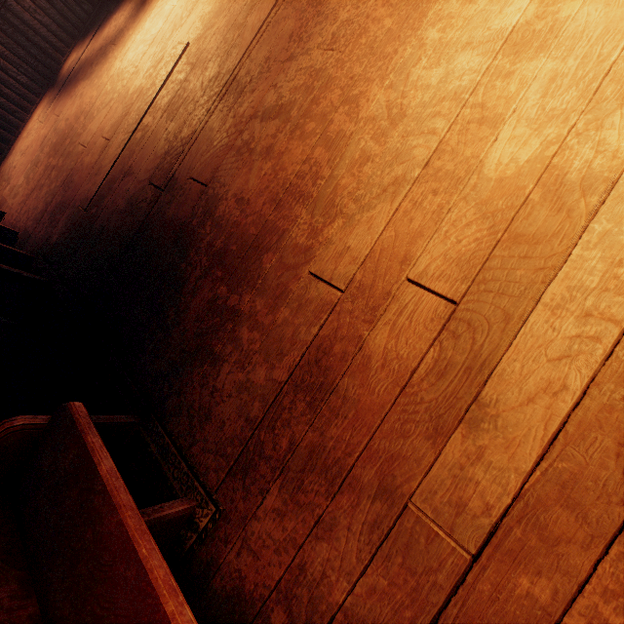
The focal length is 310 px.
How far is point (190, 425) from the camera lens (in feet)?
5.79

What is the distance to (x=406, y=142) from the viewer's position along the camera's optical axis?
164 centimetres

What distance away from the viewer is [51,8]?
15.4 ft

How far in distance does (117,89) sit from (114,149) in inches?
43.7

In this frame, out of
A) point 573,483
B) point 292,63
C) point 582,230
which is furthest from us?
point 292,63

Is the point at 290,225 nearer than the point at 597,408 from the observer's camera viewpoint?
No

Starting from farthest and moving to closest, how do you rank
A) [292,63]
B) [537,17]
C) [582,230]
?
[292,63], [537,17], [582,230]

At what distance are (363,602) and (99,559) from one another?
966 mm

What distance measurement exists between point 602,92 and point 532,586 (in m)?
1.85

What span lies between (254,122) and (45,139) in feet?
13.4

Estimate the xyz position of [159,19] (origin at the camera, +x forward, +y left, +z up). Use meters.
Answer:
(3.72, 1.82, 3.50)

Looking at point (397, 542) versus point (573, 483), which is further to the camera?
point (397, 542)

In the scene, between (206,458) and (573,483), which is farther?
(206,458)

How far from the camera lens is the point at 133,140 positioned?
3121mm

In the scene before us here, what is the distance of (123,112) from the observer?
343 centimetres

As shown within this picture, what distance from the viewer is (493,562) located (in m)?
1.02

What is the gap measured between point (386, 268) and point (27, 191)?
508 cm

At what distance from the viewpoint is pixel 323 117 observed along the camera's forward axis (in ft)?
6.49

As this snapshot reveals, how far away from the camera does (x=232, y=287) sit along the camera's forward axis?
1.92 m

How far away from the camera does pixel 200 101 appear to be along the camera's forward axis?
2715 millimetres

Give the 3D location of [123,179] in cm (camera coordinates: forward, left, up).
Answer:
(298, 180, 126)

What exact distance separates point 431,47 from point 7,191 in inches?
229

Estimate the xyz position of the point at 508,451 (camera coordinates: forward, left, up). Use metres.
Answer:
(1.08, -0.68, -0.48)
